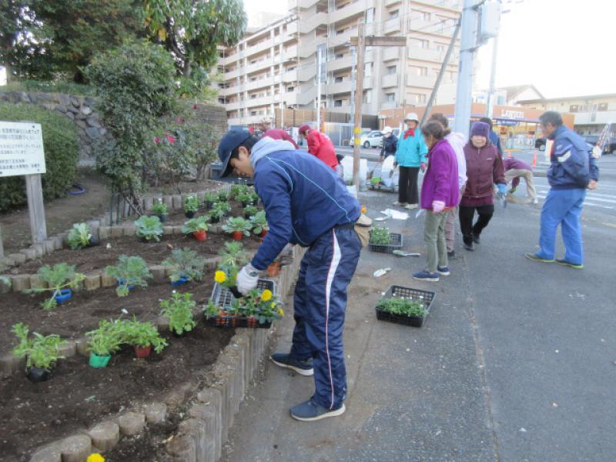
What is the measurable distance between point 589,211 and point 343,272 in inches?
389

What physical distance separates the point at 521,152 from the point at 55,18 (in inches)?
1274

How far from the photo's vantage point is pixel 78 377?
7.54 feet

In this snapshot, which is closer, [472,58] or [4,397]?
[4,397]

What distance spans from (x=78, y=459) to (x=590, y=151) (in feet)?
20.2

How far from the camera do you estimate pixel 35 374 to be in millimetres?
2227

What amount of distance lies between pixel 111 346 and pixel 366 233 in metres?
1.67

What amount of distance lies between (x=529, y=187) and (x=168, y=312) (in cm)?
924

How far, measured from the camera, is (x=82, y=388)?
2.22m

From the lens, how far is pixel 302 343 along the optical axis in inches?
117

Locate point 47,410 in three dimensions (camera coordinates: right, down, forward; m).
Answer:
(-1.29, 0.88, 2.04)

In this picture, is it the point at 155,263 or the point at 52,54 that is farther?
the point at 52,54

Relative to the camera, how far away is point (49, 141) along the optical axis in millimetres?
6566

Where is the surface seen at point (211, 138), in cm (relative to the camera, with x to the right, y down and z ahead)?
(-207, -198, 888)

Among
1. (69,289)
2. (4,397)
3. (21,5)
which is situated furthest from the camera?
(21,5)

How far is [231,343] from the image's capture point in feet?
8.74

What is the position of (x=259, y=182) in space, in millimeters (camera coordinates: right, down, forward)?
(-271, -271, 2291)

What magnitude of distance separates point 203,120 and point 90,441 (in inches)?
404

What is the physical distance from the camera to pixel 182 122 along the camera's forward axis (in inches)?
271

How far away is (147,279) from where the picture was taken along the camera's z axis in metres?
3.73

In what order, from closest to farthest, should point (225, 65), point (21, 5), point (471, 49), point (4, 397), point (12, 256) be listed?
point (4, 397) → point (12, 256) → point (471, 49) → point (21, 5) → point (225, 65)

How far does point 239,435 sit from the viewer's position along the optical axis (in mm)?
2373

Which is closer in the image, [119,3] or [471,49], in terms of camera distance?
[471,49]
